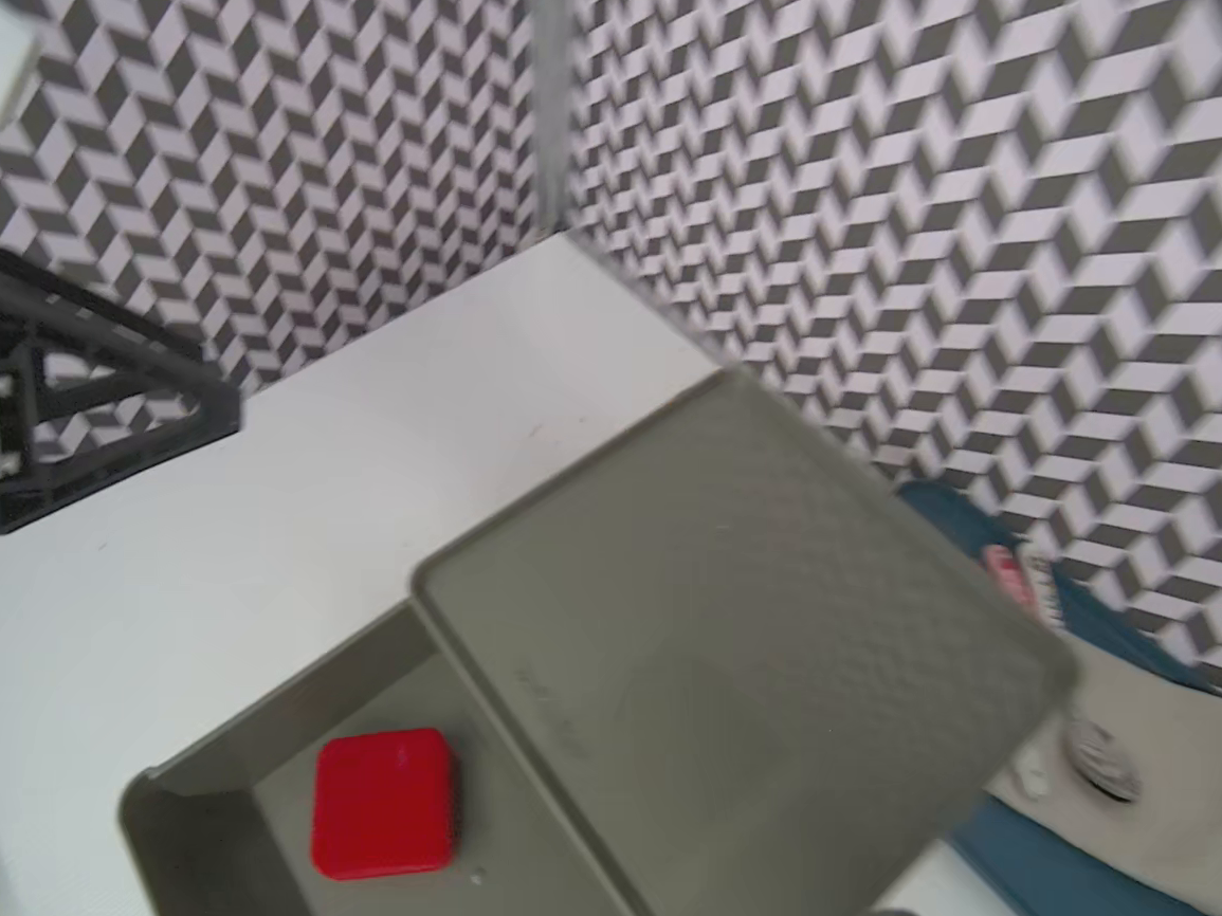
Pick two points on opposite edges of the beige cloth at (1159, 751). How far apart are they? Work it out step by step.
Physical size ≈ 12.5 cm
Endpoints: (1106, 862), (1190, 689)
Size in pixels = √((1190 − 1106)² + (862 − 689)²) = 192 px
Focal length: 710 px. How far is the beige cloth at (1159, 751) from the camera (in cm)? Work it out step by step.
Depth = focal length × physical size / size in pixels = 710 × 12.5 / 192 = 46.2 cm
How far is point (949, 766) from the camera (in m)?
0.259
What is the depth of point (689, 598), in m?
0.298
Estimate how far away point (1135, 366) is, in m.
0.410
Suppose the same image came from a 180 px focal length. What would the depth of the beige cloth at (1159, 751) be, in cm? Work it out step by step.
Depth = focal length × physical size / size in pixels = 180 × 12.5 / 192 = 11.7 cm
